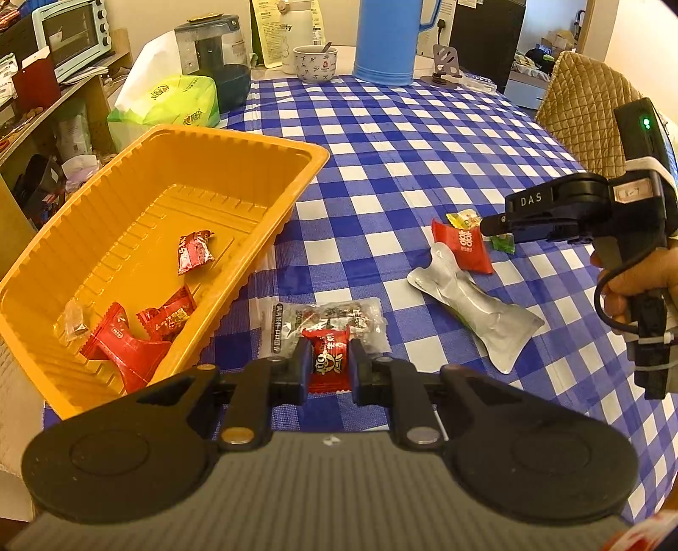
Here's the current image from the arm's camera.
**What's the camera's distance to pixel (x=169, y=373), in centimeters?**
13.4 centimeters

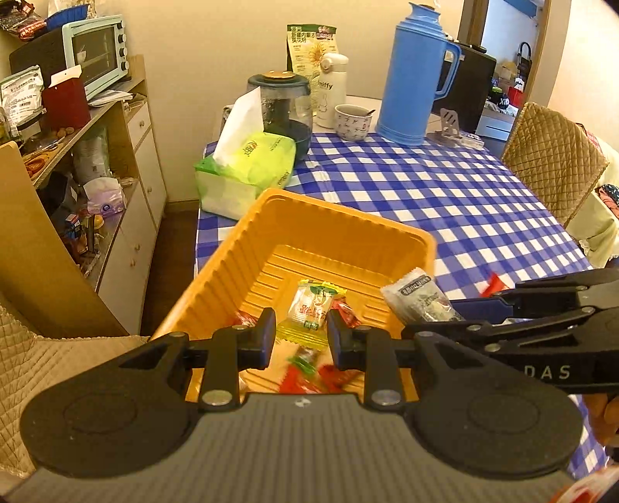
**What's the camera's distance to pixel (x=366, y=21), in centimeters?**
98.2 centimeters

